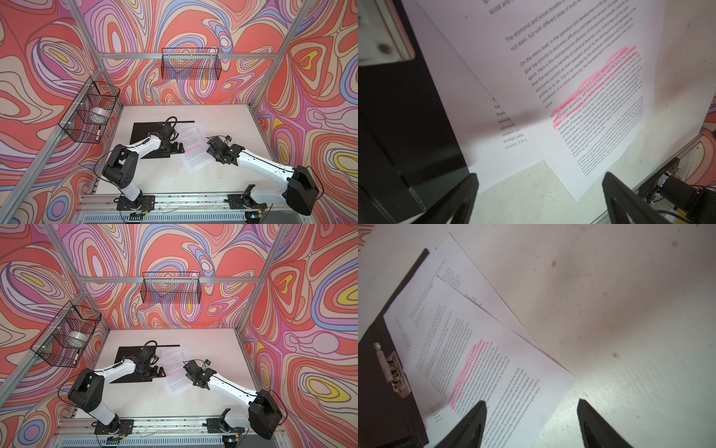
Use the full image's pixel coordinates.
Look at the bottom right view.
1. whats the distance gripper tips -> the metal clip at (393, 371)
36.9 cm
